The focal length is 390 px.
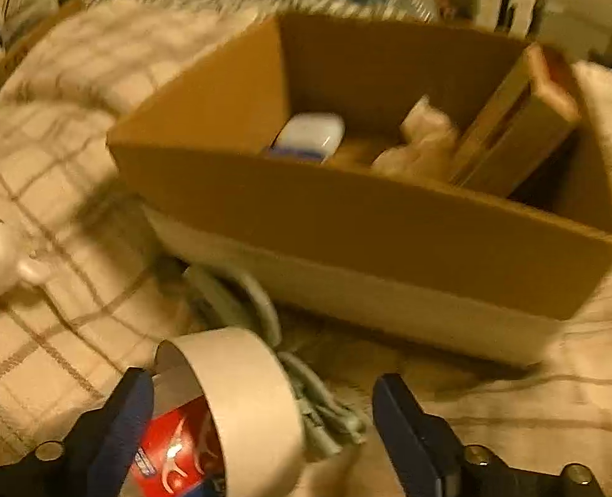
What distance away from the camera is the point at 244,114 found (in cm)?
25.6

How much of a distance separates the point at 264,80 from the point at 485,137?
0.523ft

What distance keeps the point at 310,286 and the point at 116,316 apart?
0.106 metres

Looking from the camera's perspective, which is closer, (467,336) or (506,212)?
(506,212)

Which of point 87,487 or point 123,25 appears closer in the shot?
point 87,487

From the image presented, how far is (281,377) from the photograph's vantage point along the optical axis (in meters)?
0.127

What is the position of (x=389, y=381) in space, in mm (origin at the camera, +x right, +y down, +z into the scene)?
(24, 37, 101)

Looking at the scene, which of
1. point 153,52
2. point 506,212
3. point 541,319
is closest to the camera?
point 506,212

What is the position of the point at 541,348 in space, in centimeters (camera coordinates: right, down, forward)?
(10.2, 4.0, 13.9)

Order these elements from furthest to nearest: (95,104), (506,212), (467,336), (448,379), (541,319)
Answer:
(95,104) > (448,379) > (467,336) > (541,319) > (506,212)

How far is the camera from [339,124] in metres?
0.296

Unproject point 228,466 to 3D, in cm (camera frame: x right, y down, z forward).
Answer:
(-2.3, 6.8, 10.4)

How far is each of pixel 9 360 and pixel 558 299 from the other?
23.3 centimetres

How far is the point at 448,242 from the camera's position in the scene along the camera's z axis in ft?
0.391

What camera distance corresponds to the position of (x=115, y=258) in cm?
20.6

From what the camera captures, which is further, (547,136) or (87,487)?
(547,136)

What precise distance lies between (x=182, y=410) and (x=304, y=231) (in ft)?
0.254

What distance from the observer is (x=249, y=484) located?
10.8 centimetres

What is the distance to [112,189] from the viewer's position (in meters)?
0.224

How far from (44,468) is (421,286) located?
5.15 inches

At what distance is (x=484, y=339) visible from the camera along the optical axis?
148 mm

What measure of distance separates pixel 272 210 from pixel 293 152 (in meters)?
0.149

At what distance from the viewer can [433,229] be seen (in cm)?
11.8
